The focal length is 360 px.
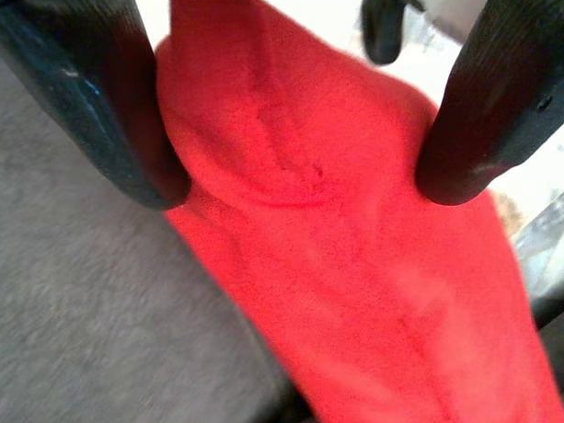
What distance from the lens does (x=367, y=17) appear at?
602 mm

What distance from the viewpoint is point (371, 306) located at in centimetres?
9.8

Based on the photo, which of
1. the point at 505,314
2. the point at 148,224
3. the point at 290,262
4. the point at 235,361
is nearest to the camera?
the point at 290,262

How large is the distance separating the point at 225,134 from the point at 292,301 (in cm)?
5.4

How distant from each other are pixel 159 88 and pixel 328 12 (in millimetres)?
569

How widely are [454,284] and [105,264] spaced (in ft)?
0.49

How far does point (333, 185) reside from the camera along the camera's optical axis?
0.08 meters

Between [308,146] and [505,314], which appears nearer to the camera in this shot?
[308,146]

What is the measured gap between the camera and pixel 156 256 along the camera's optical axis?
0.19 m

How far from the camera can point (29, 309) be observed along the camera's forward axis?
6.28 inches

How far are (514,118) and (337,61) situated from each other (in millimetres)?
36

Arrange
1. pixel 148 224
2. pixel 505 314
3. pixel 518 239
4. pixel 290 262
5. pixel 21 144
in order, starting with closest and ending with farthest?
pixel 290 262 → pixel 505 314 → pixel 21 144 → pixel 148 224 → pixel 518 239

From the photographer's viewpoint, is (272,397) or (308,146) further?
(272,397)

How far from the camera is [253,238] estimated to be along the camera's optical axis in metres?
0.09

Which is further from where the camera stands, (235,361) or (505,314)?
(235,361)

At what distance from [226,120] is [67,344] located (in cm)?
15.6

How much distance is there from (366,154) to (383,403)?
3.31 inches

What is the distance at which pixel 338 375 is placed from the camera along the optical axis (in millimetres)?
114

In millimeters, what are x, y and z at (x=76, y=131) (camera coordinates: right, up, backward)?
(-35, 14, -63)

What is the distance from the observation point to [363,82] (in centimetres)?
8.1

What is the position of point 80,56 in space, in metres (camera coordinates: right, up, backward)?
(-0.030, 0.023, -0.055)

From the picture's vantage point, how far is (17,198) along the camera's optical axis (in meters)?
0.15

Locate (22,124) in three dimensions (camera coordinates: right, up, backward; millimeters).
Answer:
(-111, 37, -157)
